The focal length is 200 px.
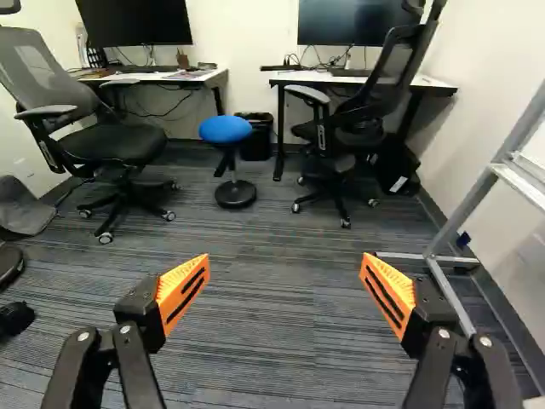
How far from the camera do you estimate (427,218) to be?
147.0 cm

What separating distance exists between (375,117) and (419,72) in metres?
1.143

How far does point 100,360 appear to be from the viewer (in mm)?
97

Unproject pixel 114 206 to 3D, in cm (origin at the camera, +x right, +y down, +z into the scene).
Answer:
(-113.3, -4.4, 138.4)

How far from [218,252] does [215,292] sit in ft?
0.844

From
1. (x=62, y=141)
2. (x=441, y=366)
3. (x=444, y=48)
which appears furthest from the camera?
(x=444, y=48)

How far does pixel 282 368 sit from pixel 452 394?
0.648m

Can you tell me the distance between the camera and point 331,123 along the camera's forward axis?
104.0 cm

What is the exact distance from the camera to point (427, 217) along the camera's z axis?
1.477 metres

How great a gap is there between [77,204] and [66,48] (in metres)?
1.234

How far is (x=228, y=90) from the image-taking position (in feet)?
6.301

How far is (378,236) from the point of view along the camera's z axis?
1.332m

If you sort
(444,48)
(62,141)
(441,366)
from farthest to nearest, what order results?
(444,48), (62,141), (441,366)

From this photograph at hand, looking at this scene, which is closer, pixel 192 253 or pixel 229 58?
pixel 192 253

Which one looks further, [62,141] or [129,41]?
[129,41]

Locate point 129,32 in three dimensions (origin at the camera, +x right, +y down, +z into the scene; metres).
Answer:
(-1.127, -1.355, 1.487)

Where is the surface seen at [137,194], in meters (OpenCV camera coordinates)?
(-1.081, -0.139, 1.538)

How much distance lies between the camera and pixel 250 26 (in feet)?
5.232

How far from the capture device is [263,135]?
1.940m

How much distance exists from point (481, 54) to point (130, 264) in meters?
2.332

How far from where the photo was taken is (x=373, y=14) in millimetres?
1313

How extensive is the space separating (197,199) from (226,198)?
0.288 m
